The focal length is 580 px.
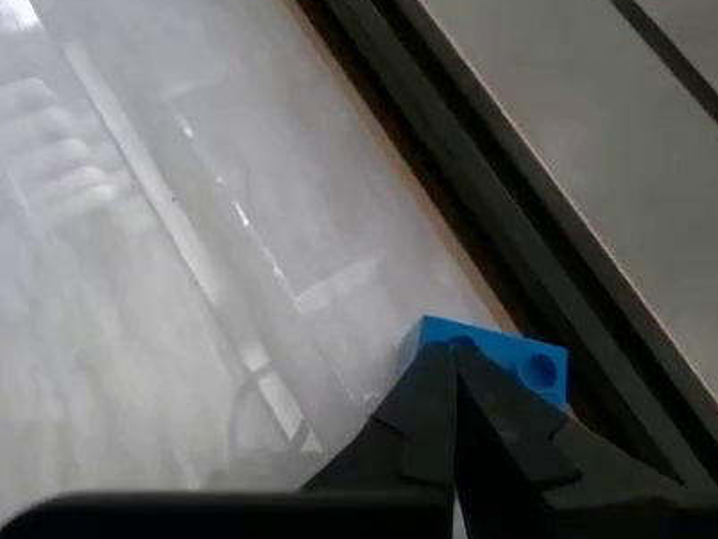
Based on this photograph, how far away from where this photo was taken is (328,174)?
148mm

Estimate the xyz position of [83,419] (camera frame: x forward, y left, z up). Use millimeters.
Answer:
(118, 55, -30)

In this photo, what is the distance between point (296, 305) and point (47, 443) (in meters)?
0.056

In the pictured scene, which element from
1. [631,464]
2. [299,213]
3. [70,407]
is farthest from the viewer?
[299,213]

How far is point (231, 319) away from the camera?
0.428 ft

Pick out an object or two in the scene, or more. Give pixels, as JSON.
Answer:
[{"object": "blue block", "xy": [495, 357]}]

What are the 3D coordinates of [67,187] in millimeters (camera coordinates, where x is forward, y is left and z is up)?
(136, 66, 19)

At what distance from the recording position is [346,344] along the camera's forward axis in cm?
13.2

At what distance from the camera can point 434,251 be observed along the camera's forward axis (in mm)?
145

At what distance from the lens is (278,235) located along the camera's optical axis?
0.459ft

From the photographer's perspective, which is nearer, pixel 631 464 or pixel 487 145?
pixel 631 464

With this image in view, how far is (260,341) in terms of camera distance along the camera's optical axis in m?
0.130

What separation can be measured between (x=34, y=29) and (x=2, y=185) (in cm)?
4.5

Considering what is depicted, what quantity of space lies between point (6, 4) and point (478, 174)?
12.6 cm

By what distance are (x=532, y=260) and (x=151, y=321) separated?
0.088 m

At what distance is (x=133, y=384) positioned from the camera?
12.2 cm

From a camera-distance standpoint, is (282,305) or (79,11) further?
(79,11)

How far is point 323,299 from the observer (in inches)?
5.33
